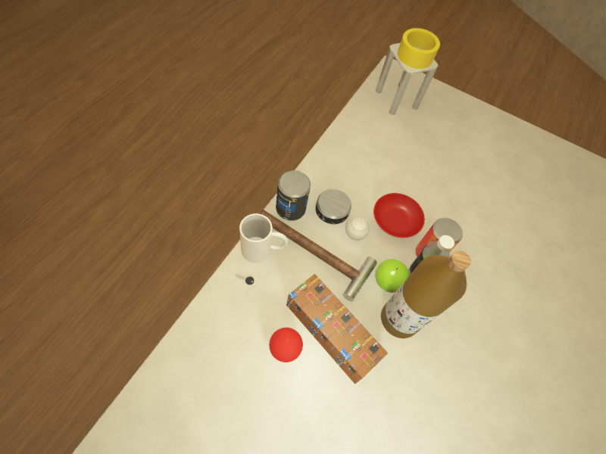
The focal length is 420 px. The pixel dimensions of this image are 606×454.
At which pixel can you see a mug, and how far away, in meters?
(258, 231), 0.949 meters

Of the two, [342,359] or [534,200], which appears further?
[534,200]

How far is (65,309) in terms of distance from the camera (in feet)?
5.83

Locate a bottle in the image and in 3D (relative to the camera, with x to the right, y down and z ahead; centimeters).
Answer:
(426, 293), at (20.5, 11.2, 69.5)

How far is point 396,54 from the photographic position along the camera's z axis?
3.638 ft

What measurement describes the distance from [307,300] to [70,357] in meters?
1.32

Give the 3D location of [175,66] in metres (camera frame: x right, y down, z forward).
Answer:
(-0.777, -0.975, 2.541)

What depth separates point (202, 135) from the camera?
90.74 inches

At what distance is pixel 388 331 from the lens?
0.89m

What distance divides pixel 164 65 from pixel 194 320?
213.4cm

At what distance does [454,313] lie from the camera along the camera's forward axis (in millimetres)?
933

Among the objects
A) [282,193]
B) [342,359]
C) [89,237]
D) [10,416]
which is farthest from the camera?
[89,237]

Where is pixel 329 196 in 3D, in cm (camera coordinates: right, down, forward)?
(6.3, -7.4, 101.0)

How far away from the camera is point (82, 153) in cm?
217.0

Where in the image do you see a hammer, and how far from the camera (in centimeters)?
(327, 257), 94.2 centimeters

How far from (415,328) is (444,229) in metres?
0.22

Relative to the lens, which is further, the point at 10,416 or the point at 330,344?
the point at 10,416

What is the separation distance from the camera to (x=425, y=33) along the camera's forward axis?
1092mm

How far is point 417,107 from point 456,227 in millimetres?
482

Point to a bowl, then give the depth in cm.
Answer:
[398,215], 104.1 cm

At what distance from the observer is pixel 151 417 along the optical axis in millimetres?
774
